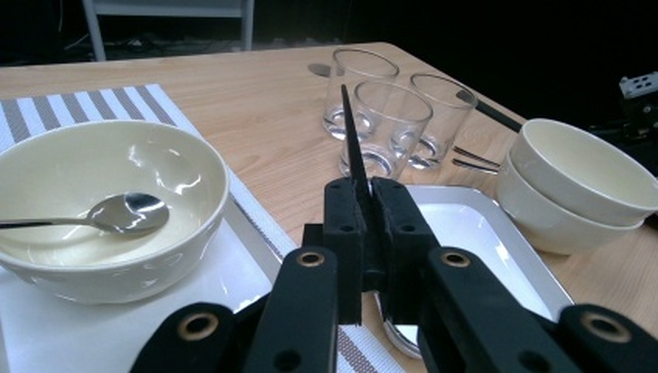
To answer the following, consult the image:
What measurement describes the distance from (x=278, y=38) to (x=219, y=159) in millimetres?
2232

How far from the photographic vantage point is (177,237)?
9.44 inches

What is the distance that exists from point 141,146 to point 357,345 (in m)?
0.195

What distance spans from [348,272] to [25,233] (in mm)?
206

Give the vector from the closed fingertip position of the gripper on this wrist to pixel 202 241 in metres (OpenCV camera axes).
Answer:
(-0.079, 0.022, 0.070)

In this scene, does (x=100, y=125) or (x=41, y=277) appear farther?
(x=100, y=125)

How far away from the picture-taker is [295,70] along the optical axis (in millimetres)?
505

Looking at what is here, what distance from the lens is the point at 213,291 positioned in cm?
21.8

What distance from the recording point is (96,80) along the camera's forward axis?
0.374 m

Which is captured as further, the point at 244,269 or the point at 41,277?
the point at 244,269

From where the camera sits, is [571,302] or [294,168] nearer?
[571,302]

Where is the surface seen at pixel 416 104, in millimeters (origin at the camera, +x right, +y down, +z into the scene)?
(84, -80, 325)

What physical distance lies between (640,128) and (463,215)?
238mm

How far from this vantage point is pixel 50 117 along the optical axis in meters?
0.311

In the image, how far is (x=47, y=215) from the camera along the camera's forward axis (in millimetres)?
202

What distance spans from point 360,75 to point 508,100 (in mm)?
796

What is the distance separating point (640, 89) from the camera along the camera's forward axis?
14.09 inches

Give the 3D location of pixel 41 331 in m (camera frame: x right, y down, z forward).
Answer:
(-0.156, 0.077, 0.181)

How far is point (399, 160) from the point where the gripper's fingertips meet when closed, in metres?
0.208

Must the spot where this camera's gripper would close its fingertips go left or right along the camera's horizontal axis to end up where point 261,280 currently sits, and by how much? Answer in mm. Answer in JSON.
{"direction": "left", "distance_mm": 56}

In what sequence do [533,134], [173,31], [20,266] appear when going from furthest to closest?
[173,31] > [533,134] > [20,266]

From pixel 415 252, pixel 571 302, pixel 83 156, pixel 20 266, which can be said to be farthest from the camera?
pixel 571 302

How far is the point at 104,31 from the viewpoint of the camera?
1.719 metres

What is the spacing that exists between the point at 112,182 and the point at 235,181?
0.096 m

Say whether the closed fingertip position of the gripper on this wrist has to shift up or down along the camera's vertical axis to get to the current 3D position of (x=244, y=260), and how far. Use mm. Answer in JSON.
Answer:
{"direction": "down", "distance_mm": 44}

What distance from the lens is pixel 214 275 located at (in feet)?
0.743

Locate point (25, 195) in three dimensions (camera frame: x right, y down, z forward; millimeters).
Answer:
(-172, 4, 189)
